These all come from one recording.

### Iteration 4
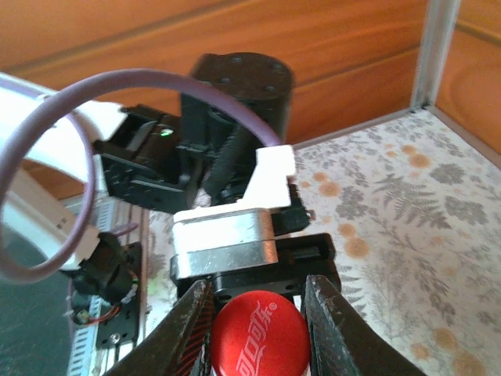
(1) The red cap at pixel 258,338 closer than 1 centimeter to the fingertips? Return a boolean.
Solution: false

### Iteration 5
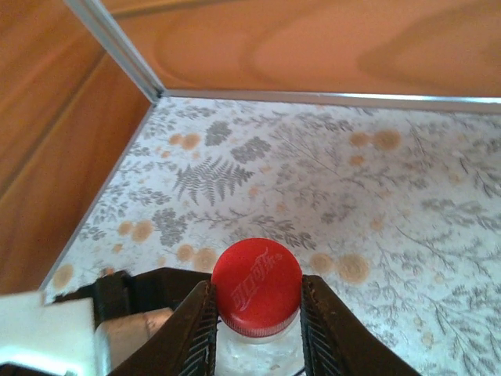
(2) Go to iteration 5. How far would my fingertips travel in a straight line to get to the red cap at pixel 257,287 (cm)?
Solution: 0.5
